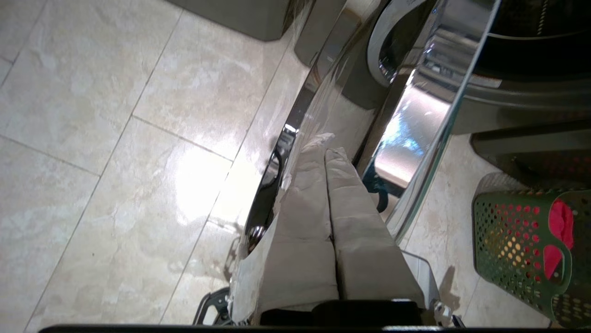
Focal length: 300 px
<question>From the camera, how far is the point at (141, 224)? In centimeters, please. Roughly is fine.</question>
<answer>The camera sees the point at (141, 224) at a depth of 88 cm.</answer>
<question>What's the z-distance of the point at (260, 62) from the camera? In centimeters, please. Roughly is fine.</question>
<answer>The distance between the lens and the point at (260, 62) is 94 cm.</answer>
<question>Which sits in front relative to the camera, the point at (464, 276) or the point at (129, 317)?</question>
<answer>Comparing the point at (464, 276) with the point at (129, 317), the nearer to the camera is the point at (129, 317).</answer>
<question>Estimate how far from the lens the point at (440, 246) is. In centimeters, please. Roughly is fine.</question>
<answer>Relative to the camera, the point at (440, 246) sits at a depth of 106 cm.</answer>
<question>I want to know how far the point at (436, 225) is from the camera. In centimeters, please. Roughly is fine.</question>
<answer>As far as I can tell, the point at (436, 225) is 106 cm from the camera.</answer>
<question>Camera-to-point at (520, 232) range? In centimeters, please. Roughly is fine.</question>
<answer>The distance from the camera to the point at (520, 232) is 89 cm.</answer>
